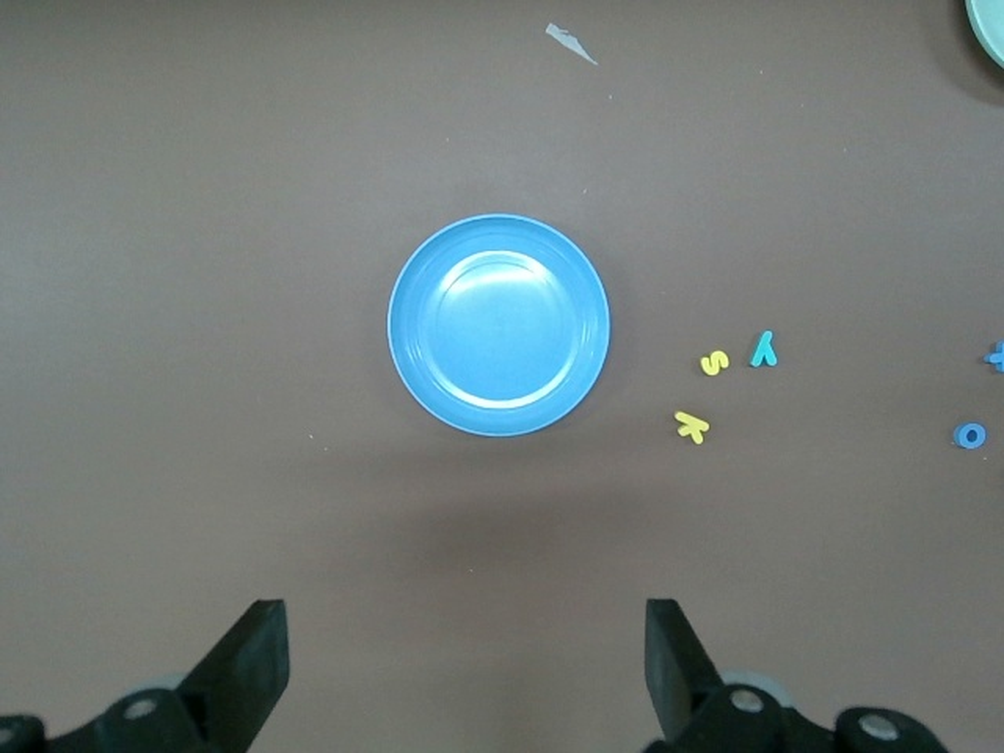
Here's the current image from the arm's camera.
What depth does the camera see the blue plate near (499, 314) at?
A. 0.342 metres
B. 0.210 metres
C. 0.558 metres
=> C
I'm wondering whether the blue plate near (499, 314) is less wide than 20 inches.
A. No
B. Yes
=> B
